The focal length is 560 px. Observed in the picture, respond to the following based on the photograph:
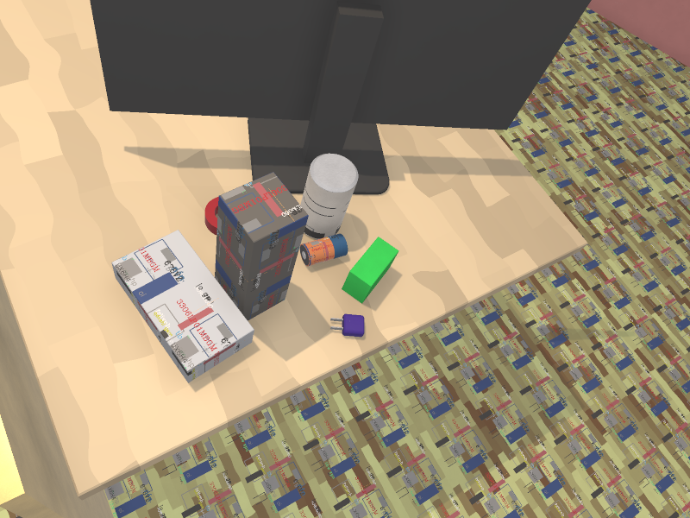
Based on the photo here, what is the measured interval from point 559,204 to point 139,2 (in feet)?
5.431

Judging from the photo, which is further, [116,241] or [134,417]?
[116,241]

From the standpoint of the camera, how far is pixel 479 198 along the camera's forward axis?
0.948 metres

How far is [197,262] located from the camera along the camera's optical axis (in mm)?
725

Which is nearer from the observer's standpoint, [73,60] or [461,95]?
[461,95]

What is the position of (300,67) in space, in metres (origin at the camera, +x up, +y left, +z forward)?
(0.257, 0.060, 0.760)

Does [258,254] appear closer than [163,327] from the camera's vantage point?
Yes

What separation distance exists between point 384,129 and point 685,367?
1.347 m

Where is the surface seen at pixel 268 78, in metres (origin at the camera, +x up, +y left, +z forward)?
(0.245, 0.104, 0.768)

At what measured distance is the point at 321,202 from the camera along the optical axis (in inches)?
29.83

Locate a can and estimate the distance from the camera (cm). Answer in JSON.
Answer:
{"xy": [328, 193], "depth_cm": 73.9}

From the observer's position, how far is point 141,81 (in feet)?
2.430

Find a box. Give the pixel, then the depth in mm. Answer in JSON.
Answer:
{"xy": [258, 243], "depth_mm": 580}

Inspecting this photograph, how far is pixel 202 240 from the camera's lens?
31.14 inches

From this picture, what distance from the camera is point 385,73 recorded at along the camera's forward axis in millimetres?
791

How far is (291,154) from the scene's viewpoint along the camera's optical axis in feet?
2.936

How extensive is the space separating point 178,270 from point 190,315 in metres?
0.064

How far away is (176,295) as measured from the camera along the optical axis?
0.695m

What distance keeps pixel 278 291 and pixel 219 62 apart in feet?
1.006
